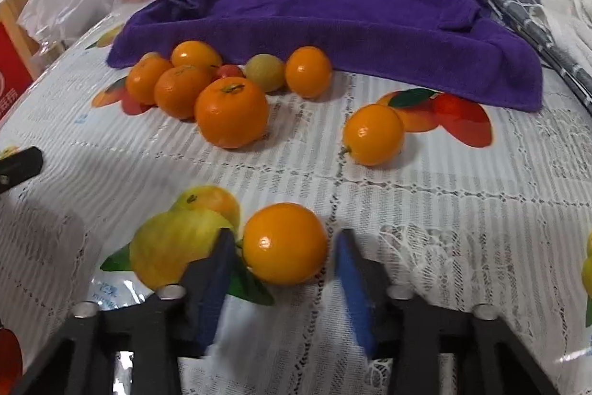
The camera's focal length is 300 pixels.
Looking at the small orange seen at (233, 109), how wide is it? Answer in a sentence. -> That'd be about 3.9 centimeters.
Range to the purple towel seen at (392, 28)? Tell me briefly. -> 18.2 centimeters.
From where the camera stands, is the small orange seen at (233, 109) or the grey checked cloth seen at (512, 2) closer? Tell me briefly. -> Going with the small orange.
